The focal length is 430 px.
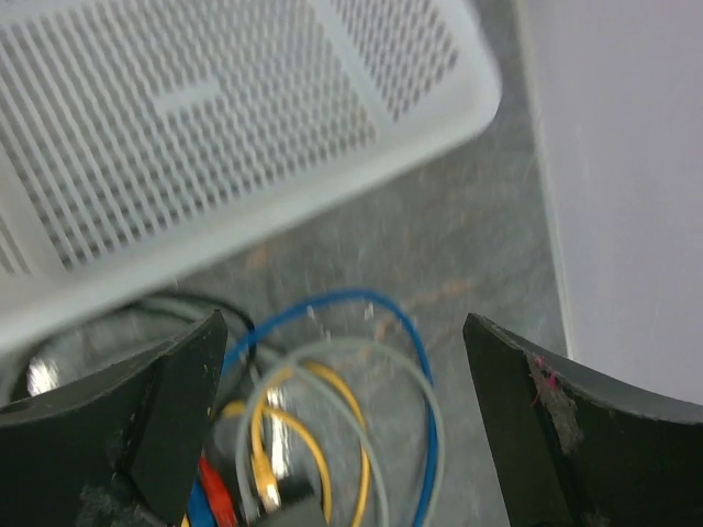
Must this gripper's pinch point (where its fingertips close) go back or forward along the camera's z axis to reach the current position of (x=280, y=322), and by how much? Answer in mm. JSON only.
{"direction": "forward", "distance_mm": 177}

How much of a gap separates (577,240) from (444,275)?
143 mm

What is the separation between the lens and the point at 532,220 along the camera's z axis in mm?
400

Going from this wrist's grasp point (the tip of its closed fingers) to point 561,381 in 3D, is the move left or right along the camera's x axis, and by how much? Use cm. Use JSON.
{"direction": "right", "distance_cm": 4.5}

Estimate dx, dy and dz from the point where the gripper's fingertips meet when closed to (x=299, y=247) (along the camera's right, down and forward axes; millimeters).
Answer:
(-37, -34, 189)

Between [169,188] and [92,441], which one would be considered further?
[169,188]

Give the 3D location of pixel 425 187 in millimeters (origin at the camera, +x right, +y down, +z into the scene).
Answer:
(67, -68, 375)

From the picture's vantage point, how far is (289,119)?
1.141 feet

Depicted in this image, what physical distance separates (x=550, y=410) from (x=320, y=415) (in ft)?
0.851

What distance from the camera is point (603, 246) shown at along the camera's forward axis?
0.387 metres

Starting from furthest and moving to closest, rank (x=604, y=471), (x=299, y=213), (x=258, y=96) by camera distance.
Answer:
1. (x=258, y=96)
2. (x=299, y=213)
3. (x=604, y=471)

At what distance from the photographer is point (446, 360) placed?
0.357 meters

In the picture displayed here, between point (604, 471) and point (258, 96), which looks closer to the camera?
point (604, 471)

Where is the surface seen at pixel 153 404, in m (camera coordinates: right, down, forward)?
(-0.044, 0.031, 0.095)

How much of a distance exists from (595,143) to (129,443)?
0.428 m

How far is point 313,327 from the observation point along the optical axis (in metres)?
0.332

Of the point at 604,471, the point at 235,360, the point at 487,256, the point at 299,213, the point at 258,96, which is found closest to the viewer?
the point at 604,471

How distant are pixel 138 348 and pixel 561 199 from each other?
0.387m

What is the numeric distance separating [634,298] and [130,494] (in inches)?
15.63

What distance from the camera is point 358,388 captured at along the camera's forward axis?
33.4 cm

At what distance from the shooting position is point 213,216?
322 millimetres

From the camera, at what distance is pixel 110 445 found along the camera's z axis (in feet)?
0.256

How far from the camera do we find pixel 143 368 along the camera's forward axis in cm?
9.5

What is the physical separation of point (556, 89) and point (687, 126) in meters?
0.137

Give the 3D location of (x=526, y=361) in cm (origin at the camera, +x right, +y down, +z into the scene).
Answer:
(4.1, 2.2, 9.9)

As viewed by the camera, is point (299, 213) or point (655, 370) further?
point (655, 370)

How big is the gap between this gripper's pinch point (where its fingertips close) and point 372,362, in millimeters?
200
